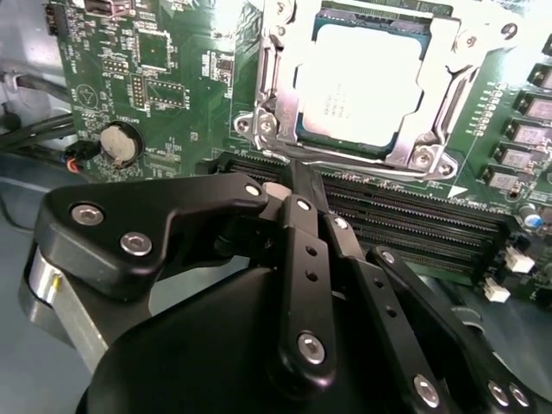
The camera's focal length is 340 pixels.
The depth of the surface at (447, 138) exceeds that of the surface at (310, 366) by 0.08 meters.
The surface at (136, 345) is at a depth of 0.06 meters.
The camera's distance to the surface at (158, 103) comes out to 0.17 meters.
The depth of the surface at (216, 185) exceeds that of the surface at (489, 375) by 0.02 meters.
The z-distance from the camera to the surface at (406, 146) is 0.14 meters.
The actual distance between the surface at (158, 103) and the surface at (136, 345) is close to 0.14 meters.
